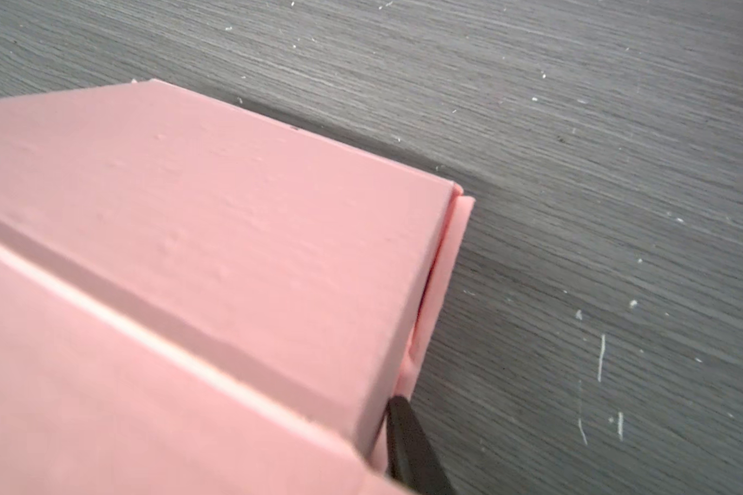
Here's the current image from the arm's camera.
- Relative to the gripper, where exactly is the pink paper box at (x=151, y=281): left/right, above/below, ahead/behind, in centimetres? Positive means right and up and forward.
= (-3.3, 4.9, -1.1)
